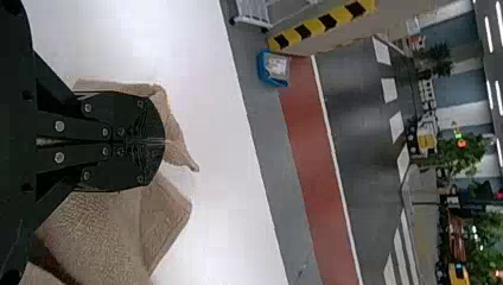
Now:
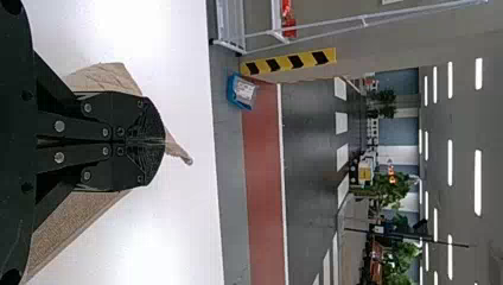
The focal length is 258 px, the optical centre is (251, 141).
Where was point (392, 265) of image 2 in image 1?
[476, 238]
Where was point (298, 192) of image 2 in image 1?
[353, 170]
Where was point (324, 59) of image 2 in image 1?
[361, 10]
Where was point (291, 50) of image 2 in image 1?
[320, 9]
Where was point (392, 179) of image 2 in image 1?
[461, 142]
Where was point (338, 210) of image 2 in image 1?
[401, 185]
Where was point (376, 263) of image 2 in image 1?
[456, 237]
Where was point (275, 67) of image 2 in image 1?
[306, 33]
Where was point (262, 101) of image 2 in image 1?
[298, 76]
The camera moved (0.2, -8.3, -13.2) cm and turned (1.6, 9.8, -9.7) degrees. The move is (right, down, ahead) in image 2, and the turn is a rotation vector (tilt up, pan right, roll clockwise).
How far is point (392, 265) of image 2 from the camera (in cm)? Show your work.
Match in image 1: (476, 238)
Lens distortion: small
With the camera's turn undone = (476, 238) rotated by (-1.6, -9.8, 9.7) degrees = (393, 264)
Disparity in x = 393 - 392 = 1 px, too small to triangulate
Estimated depth ~ 1117.5 cm
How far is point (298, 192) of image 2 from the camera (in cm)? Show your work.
Match in image 1: (353, 170)
Lens distortion: small
With the camera's turn undone = (353, 170) rotated by (-1.6, -9.8, 9.7) degrees = (299, 188)
Disparity in y = 188 - 192 = -4 px, too small to triangulate
Estimated depth ~ 363.9 cm
